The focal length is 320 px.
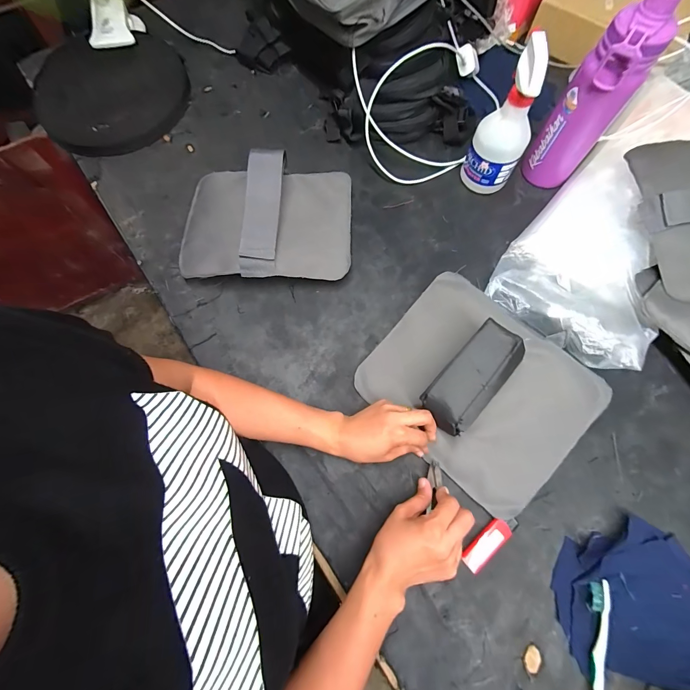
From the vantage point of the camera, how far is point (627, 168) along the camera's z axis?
50.0 centimetres

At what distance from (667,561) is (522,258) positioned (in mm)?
413

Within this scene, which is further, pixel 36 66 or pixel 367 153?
pixel 36 66

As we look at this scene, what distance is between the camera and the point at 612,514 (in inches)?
15.78

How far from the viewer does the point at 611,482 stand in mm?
412

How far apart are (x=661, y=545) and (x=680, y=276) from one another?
1.131 ft

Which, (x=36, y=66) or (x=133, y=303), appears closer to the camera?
(x=36, y=66)

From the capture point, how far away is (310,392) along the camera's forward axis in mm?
456

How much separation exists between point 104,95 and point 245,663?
900 mm

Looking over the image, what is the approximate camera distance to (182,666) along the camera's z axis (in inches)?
6.45

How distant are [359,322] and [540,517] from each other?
345mm

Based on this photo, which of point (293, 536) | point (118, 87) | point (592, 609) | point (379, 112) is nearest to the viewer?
point (293, 536)

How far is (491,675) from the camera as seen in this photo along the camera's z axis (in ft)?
1.167

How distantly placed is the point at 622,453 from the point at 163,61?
103.0 cm

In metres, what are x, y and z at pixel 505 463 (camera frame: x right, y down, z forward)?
(0.201, 0.148, 0.401)

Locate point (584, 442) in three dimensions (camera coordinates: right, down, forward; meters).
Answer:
(0.319, 0.130, 0.429)

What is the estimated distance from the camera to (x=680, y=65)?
57.3 centimetres

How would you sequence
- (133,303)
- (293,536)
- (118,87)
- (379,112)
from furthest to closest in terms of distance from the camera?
1. (133,303)
2. (118,87)
3. (379,112)
4. (293,536)

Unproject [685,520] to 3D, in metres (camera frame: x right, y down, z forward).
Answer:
(0.415, 0.214, 0.393)

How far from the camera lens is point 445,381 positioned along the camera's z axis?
0.386 m

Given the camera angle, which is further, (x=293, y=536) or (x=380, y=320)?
(x=380, y=320)

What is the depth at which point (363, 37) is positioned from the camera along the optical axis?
483 mm

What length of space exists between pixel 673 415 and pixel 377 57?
2.283 ft
